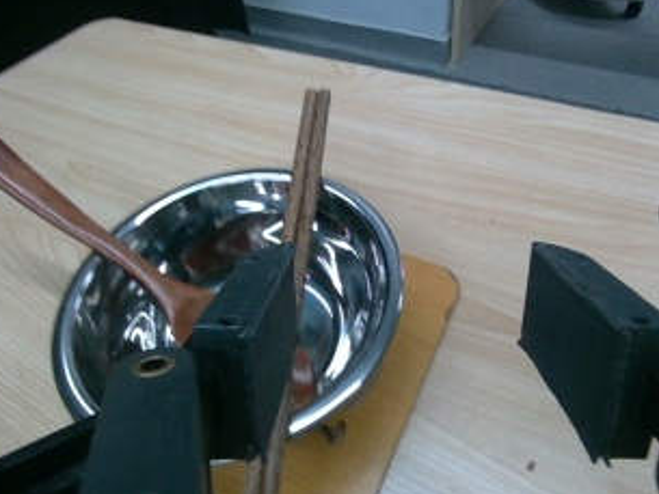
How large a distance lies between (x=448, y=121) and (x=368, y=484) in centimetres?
23.6

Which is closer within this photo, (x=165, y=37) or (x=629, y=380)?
(x=629, y=380)

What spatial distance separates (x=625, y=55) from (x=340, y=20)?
2.976 feet

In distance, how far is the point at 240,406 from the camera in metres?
0.073

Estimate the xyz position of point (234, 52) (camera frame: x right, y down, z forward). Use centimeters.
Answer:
(-8.2, -16.9, 41.5)

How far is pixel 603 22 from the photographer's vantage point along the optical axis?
148.2 centimetres

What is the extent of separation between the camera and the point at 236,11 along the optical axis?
1441 mm

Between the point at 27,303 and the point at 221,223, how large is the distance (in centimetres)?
11.9

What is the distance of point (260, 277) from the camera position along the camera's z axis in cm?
8.8

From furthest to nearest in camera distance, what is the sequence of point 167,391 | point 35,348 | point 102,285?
point 35,348 > point 102,285 > point 167,391

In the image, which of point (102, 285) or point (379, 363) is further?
point (102, 285)

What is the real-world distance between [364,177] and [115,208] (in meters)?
0.155

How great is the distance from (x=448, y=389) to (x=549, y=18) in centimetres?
174.1

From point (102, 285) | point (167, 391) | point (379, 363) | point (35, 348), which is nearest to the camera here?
point (167, 391)

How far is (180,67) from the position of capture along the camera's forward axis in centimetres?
40.8

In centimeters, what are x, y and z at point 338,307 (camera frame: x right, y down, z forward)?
(0.4, 2.7, 21.4)

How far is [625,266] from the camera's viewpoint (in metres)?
0.225

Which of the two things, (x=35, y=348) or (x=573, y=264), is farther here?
(x=35, y=348)

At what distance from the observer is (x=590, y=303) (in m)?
0.074

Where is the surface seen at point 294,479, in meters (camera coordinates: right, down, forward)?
(-0.013, 0.090, 0.181)

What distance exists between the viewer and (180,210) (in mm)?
227

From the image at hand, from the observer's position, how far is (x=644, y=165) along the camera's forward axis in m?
0.268

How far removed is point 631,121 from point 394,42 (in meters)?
1.327
